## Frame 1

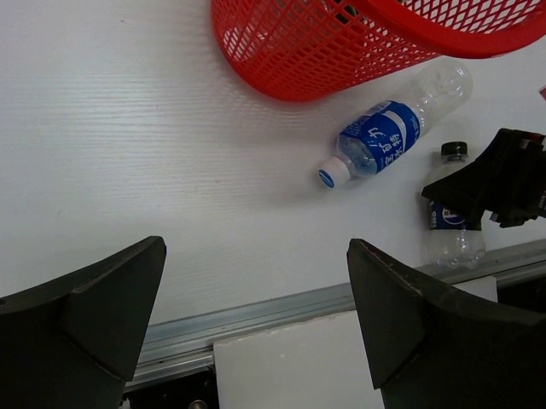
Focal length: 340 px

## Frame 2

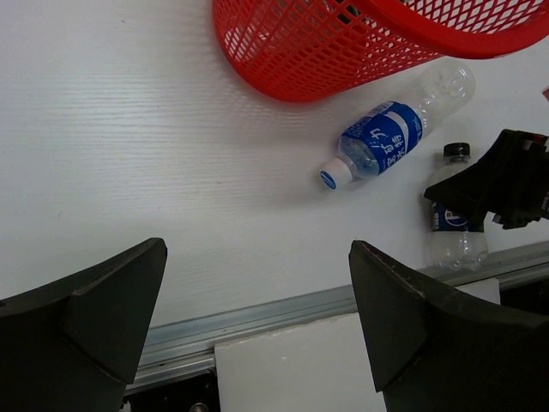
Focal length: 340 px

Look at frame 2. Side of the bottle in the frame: right.
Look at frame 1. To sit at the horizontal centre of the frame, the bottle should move left.
